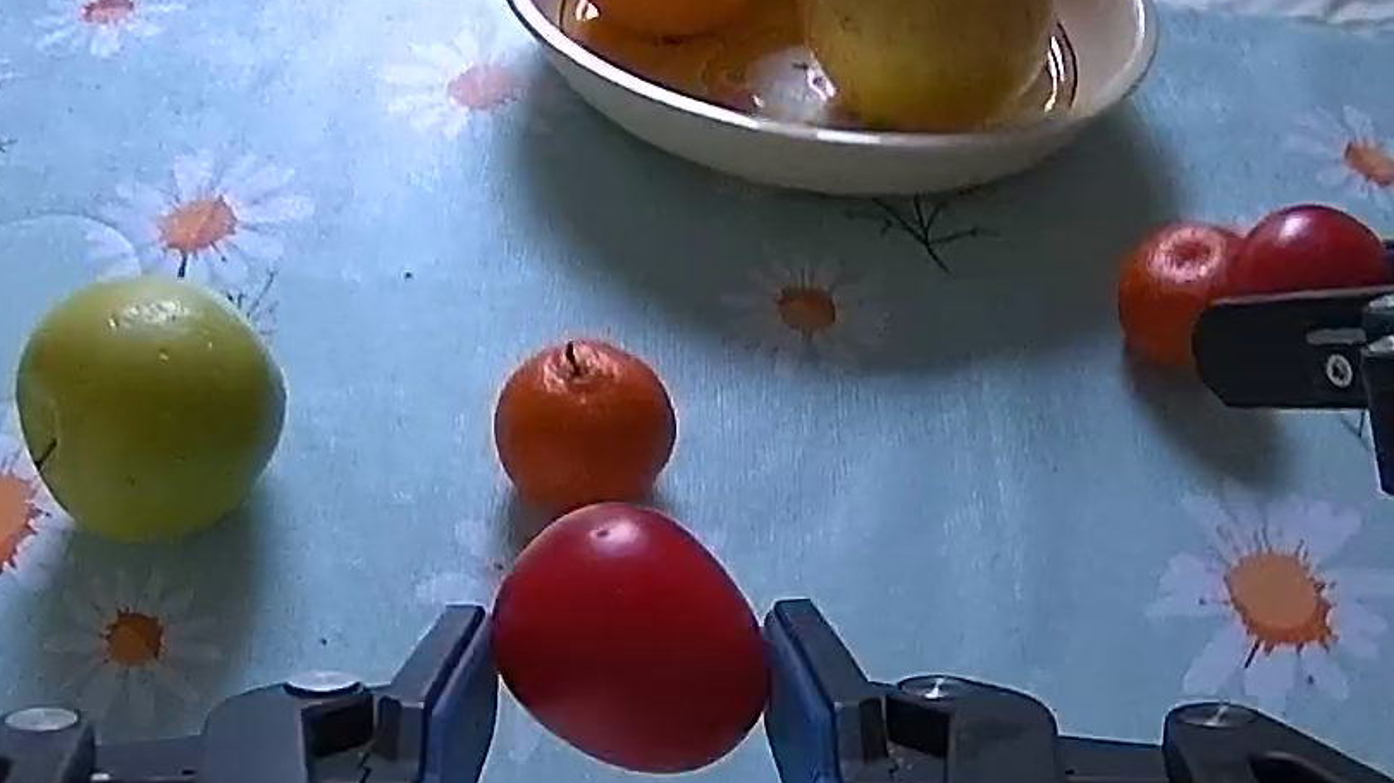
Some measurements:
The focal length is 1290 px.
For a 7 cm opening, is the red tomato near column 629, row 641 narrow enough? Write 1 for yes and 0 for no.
1
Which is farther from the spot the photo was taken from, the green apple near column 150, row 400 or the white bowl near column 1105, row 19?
white bowl
